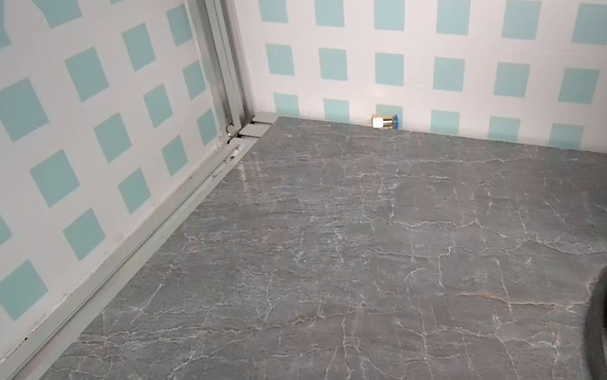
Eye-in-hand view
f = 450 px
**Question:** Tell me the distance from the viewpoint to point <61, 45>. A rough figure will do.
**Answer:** ~35 cm

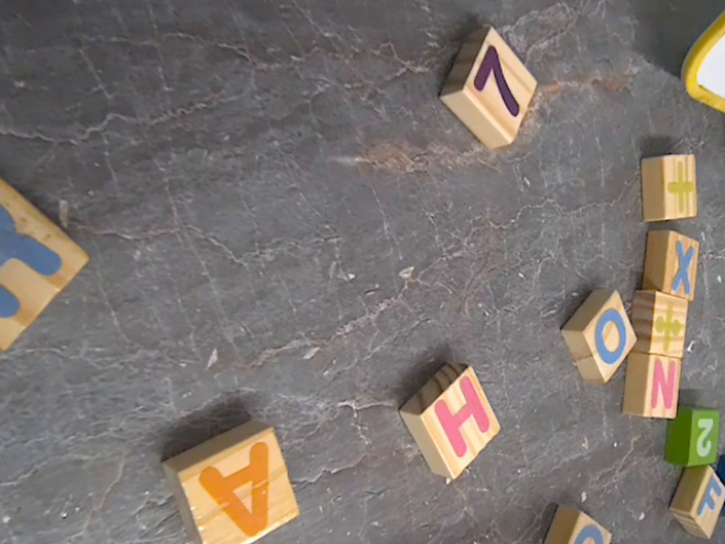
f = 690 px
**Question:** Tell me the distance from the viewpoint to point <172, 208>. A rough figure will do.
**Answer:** ~22 cm

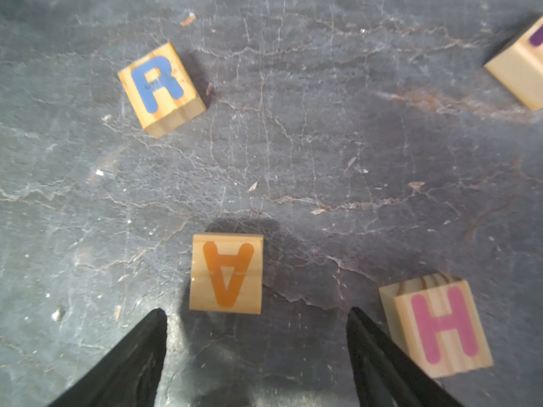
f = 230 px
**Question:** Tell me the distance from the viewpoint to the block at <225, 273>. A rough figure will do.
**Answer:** ~10 cm

